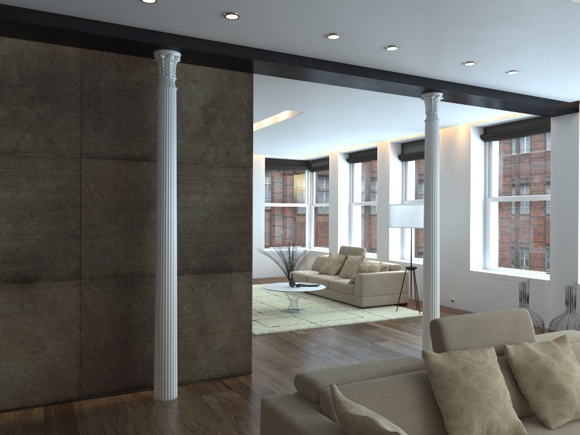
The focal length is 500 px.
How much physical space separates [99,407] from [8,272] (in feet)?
4.19

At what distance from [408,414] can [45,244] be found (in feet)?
10.0

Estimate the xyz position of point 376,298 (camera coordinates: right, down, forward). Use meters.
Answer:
(1.44, 1.35, 8.34)

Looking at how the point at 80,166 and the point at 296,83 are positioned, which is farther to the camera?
the point at 296,83

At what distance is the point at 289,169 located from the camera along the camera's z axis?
12885mm

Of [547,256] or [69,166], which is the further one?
[547,256]

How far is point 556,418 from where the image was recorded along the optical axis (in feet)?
8.93

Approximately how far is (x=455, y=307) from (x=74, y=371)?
6197 mm

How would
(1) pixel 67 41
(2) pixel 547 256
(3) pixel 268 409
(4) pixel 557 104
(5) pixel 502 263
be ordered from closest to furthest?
(3) pixel 268 409, (1) pixel 67 41, (4) pixel 557 104, (2) pixel 547 256, (5) pixel 502 263

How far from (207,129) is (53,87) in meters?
1.31

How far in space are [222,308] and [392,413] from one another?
8.19 feet

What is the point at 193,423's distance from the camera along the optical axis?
3.70 metres

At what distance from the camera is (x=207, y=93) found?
15.2ft

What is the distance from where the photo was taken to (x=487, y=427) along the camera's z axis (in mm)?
2525

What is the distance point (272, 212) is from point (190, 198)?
27.1ft

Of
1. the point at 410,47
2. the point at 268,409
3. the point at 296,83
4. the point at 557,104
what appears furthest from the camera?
the point at 557,104

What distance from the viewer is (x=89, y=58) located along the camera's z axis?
164 inches

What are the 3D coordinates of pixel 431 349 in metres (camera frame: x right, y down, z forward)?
(1.56, 1.45, 5.51)

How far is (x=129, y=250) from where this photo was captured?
4.31 meters

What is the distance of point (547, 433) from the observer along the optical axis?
8.69ft

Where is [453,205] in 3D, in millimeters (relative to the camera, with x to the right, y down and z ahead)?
(2730, -203, 8393)

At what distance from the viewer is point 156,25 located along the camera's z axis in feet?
12.7

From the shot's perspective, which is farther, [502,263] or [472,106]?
[502,263]
